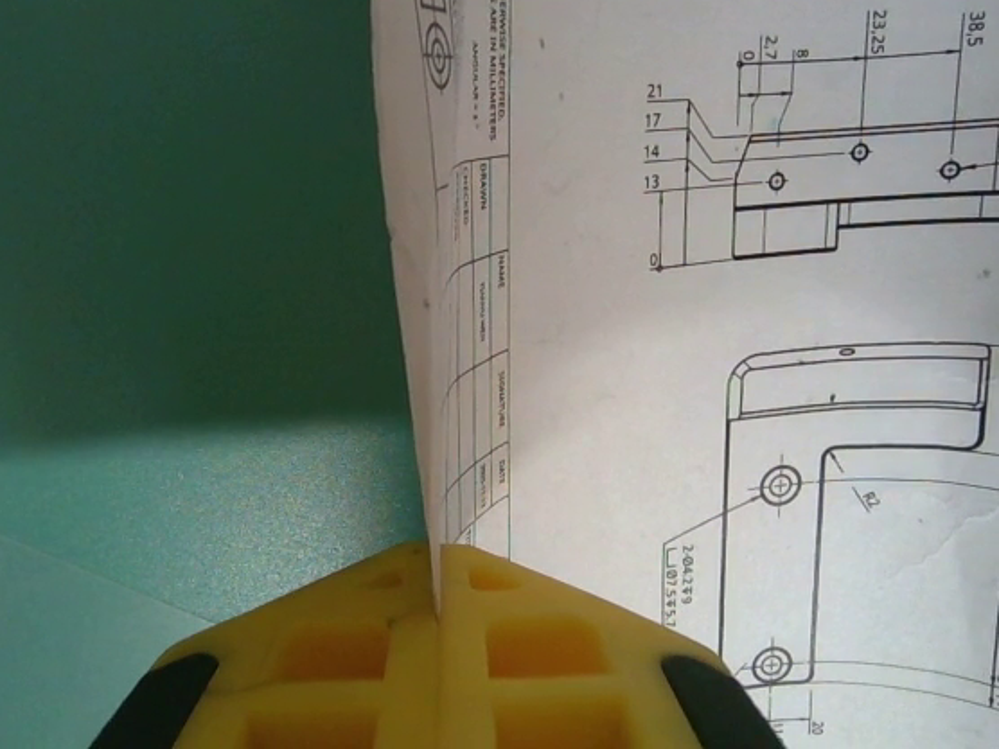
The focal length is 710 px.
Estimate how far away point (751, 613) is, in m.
0.133
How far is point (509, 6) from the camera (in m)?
0.103
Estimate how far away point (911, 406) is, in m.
0.126
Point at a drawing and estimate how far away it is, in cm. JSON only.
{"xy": [773, 187], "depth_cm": 11.6}
